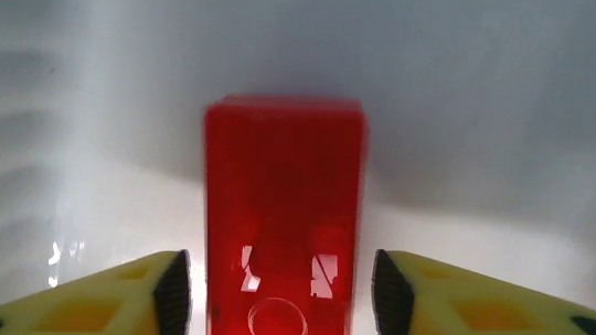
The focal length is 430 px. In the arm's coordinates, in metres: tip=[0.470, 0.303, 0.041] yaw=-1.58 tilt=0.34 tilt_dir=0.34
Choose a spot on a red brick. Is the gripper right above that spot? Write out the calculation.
Red brick: at (283, 218)
Where the gripper would land: (281, 272)
Offset right in the image ≈ 0.001 m
Offset up in the image ≈ 0.013 m
Image right, in the arm's axes = (cos(yaw), sin(yaw)) = (cos(-1.58), sin(-1.58)) = (-0.009, -1.000)
Image up, in the arm's axes = (-sin(yaw), cos(yaw)) = (1.000, -0.009)
Move = offset right * image right + offset up * image up = 0.001 * (-0.009, -1.000) + 0.013 * (1.000, -0.009) = (0.013, -0.001) m
New position = tip + move = (0.470, 0.303) + (0.013, -0.001) = (0.483, 0.302) m
Length of the move = sqrt(0.013^2 + (-0.001)^2) = 0.013 m
Lined up (within 0.02 m)? 0.013 < 0.02, so yes
